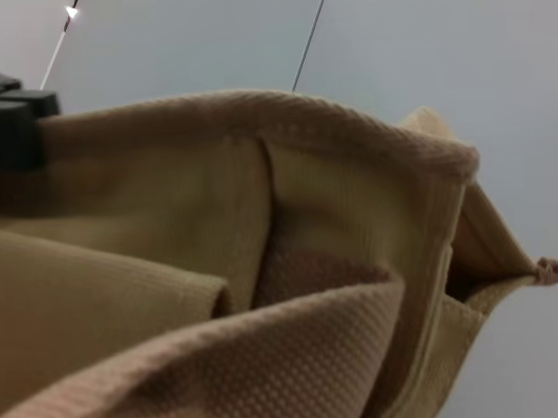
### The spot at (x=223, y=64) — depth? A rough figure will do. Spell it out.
Seven hundred sixty-four millimetres.

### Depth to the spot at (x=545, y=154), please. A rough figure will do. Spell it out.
Five hundred forty-seven millimetres.

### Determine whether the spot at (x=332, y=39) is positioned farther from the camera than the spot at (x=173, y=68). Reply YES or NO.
NO.

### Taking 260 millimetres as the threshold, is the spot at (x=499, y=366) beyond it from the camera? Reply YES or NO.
YES.

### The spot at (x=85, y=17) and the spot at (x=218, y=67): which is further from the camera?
The spot at (x=85, y=17).

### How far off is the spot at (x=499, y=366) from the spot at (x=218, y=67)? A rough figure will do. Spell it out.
Four hundred sixty-six millimetres.

